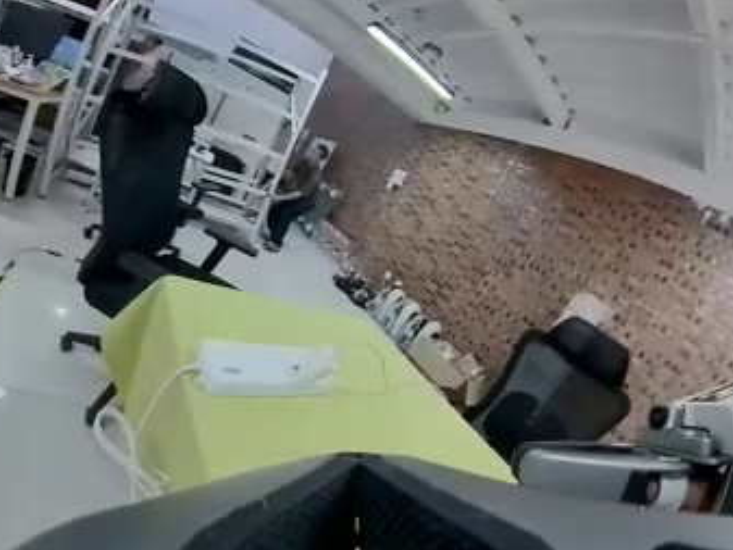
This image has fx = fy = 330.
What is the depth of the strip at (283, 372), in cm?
48.6
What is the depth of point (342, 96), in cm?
643.3
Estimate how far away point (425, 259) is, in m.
3.605
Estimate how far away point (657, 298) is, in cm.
183.4
